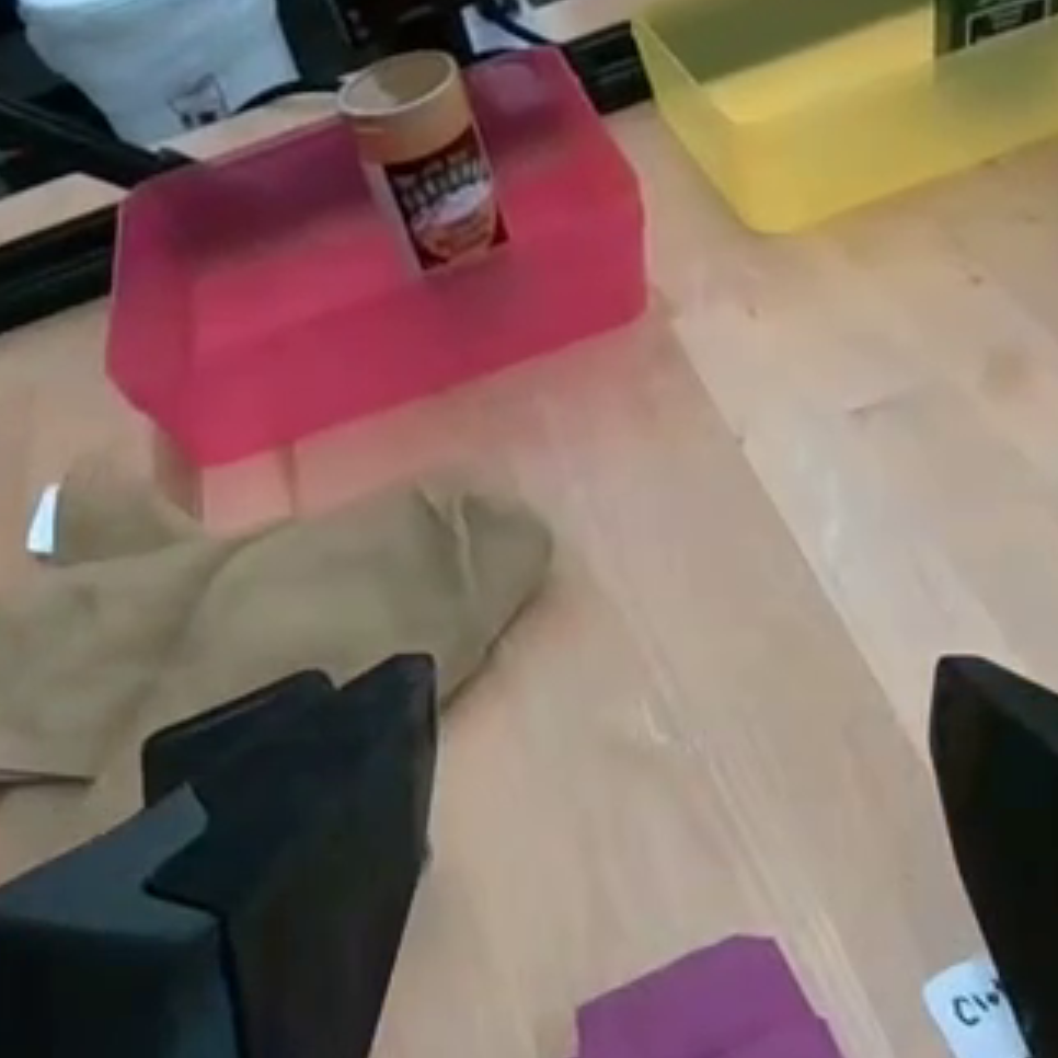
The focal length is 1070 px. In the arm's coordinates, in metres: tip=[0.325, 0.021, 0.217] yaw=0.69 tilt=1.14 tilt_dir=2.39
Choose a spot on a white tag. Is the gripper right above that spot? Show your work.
White tag: pixel (961, 997)
Where the gripper would land: below the image
Gap right in the image ≈ 0.029 m
Gap up in the image ≈ 0.043 m
Image right, in the arm's axes = (cos(yaw), sin(yaw)) = (cos(0.69), sin(0.69)) = (0.771, 0.637)
Image up, in the arm's axes = (-sin(yaw), cos(yaw)) = (-0.637, 0.771)
Move = gap right × image right + gap up × image up = 0.029 × (0.771, 0.637) + 0.043 × (-0.637, 0.771) = (-0.005, 0.052) m
Goal = tip + move = (0.325, 0.021) + (-0.005, 0.052) = (0.320, 0.073) m
Length of the move = √((-0.005)² + 0.052²) = 0.052 m
Lined up (within 0.02 m)? 0.052 ≥ 0.02, so no
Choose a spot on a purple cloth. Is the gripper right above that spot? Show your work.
Purple cloth: pixel (714, 1000)
Where the gripper would land: below the image
Gap right in the image ≈ -0.035 m
Gap up in the image ≈ 0.041 m
Image right, in the arm's axes = (cos(yaw), sin(yaw)) = (cos(0.69), sin(0.69)) = (0.771, 0.637)
Image up, in the arm's axes = (-sin(yaw), cos(yaw)) = (-0.637, 0.771)
Move = gap right × image right + gap up × image up = -0.035 × (0.771, 0.637) + 0.041 × (-0.637, 0.771) = (-0.053, 0.009) m
Goal = tip + move = (0.325, 0.021) + (-0.053, 0.009) = (0.272, 0.030) m
Length of the move = √((-0.053)² + 0.009²) = 0.054 m
Lined up (within 0.02 m)? 0.054 ≥ 0.02, so no
